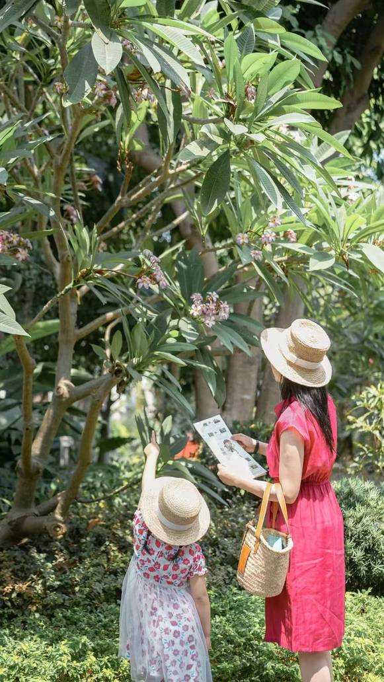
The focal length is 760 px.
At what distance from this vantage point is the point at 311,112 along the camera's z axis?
5617 mm

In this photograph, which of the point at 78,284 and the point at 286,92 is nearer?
the point at 286,92

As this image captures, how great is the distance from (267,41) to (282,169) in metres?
0.71

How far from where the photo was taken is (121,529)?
4.17m

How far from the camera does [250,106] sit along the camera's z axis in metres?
2.69

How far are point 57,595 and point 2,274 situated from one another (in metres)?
2.71

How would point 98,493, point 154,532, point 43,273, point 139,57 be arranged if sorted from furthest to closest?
point 43,273
point 98,493
point 139,57
point 154,532

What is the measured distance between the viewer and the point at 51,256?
3973 mm

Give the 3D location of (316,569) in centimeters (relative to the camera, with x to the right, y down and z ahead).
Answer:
(41, 75, 246)

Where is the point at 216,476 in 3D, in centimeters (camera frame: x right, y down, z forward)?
(15, 83, 462)

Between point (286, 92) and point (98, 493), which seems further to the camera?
point (98, 493)

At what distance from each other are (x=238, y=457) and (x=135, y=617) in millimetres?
630

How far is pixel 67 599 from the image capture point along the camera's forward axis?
345 cm

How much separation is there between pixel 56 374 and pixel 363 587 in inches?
76.1

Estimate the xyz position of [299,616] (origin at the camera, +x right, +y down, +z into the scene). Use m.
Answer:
(0.35, 0.89, 2.44)

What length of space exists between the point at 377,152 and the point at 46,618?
4698 millimetres

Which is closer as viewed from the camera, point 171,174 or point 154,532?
point 154,532

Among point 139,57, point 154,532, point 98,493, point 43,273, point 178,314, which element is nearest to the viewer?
point 154,532

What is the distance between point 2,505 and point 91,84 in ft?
9.27

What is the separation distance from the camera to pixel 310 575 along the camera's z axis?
2451 mm

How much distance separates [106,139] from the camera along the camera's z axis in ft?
22.5

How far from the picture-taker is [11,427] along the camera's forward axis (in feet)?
16.7

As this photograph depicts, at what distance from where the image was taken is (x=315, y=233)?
3541mm
